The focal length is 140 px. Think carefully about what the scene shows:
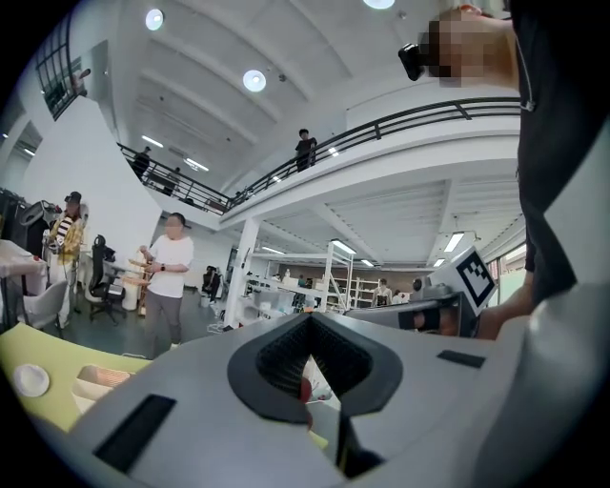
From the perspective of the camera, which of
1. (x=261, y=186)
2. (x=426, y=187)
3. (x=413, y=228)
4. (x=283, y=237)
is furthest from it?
(x=283, y=237)

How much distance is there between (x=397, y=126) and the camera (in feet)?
5.018

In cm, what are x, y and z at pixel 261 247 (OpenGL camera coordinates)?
(-173.5, -26.1, -536.8)

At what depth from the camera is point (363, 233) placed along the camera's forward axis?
139.56 inches

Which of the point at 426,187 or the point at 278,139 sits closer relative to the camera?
the point at 426,187

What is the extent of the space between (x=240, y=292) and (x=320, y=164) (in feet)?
8.905

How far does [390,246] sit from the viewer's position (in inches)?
160.18

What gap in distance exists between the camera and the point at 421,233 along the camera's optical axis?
2.879 meters

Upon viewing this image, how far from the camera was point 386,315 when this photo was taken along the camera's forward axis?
0.123 m

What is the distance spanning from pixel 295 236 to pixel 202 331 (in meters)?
3.615

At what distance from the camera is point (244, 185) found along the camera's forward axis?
6.733 metres

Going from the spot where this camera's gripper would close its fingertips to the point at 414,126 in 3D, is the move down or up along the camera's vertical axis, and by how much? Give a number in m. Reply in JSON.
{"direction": "up", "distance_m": 1.587}

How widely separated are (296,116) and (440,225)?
16.062 feet

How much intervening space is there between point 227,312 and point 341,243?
9.735 ft

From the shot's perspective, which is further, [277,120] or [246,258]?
[277,120]

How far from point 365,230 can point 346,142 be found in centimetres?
200.9

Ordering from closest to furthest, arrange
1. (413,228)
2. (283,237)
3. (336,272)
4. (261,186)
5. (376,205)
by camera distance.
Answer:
1. (376,205)
2. (413,228)
3. (261,186)
4. (283,237)
5. (336,272)

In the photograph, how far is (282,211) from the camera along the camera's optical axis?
8.162 ft

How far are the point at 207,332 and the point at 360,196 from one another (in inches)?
139.91

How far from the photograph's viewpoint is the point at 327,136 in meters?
4.509

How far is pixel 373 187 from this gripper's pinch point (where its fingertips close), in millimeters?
1719

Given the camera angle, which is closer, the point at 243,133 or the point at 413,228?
the point at 413,228

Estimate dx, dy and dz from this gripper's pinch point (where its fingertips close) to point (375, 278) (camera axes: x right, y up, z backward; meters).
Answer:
(2.984, -1.631, -5.750)

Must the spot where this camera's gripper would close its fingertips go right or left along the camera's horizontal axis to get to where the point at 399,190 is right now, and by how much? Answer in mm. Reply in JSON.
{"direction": "right", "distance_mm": 1328}

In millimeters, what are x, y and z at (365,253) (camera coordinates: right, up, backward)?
(1950, -418, -4576)

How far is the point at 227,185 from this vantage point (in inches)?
254.59

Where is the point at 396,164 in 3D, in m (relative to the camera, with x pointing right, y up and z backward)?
(0.916, 0.784, -1.239)
